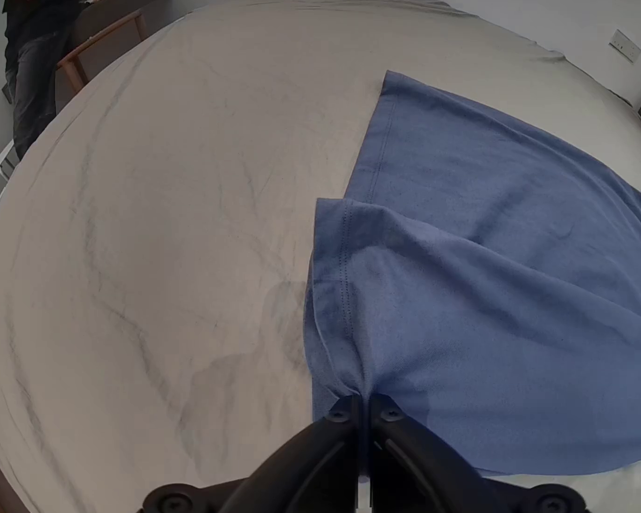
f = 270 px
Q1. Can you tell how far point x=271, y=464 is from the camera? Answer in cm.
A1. The camera is 5.8 cm from point x=271, y=464.

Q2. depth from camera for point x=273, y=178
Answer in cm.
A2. Looks like 21.1 cm.

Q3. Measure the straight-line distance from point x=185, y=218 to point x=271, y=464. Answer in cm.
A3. Just about 18.9 cm.

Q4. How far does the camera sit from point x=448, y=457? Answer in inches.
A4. Approximately 2.1 in.

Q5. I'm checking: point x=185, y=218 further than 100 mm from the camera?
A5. Yes

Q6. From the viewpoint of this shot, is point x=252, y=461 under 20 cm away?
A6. Yes

